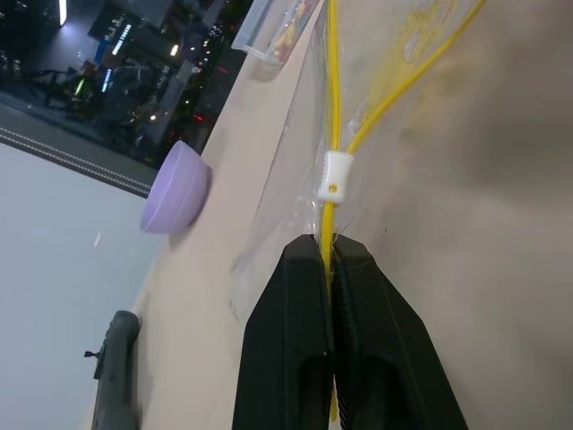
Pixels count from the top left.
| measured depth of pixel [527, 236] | 113 mm. |
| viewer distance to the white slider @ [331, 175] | 83 mm. |
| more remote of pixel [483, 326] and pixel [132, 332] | Pixel [132, 332]. |
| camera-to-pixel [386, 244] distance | 160 mm. |
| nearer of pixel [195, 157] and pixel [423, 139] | Pixel [423, 139]. |
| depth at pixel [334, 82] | 94 mm. |
